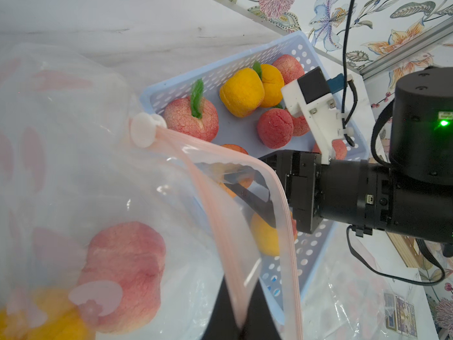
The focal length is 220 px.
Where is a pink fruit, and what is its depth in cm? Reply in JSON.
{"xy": [274, 127], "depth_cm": 32.6}
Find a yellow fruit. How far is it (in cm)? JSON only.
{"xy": [241, 91], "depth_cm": 29.4}
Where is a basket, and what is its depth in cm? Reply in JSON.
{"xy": [237, 130], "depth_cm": 34.0}
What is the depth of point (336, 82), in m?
0.221
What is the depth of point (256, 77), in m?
0.301
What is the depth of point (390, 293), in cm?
46.5
